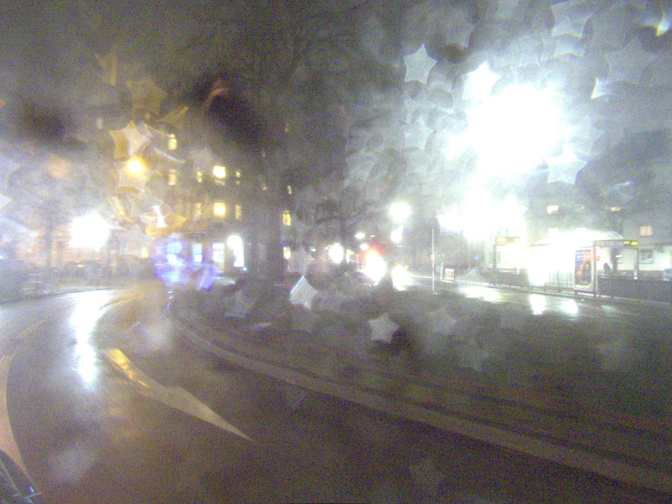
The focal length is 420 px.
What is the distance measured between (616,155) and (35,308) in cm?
6186

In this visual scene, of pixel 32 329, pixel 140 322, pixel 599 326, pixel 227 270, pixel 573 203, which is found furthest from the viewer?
pixel 573 203

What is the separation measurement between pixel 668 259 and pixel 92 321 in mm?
58819

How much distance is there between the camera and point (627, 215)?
158 feet

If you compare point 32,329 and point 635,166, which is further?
point 635,166

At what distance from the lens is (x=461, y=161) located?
730 centimetres

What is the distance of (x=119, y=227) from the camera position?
45.2 m

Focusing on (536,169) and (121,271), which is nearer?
(121,271)

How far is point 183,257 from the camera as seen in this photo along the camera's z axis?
4223 centimetres

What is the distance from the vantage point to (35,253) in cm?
4899

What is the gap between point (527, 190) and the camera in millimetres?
56708

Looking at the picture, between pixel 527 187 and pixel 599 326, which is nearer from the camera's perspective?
pixel 599 326

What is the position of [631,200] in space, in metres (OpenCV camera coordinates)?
(35.65, -5.99, 51.11)

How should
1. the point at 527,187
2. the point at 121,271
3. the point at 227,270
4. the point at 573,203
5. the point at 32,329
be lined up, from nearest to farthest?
the point at 32,329 → the point at 227,270 → the point at 121,271 → the point at 573,203 → the point at 527,187

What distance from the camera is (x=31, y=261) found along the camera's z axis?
49.2m

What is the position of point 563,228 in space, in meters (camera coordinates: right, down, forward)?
(29.06, -2.91, 54.20)

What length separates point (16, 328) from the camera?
9.21 metres

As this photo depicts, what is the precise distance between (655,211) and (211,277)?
51104mm

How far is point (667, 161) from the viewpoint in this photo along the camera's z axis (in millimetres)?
49123

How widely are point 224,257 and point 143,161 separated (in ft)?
45.9

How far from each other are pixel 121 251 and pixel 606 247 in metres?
44.4

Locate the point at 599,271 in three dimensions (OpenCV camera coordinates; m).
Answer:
(11.39, 0.85, 18.35)

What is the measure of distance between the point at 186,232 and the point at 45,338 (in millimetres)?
35720
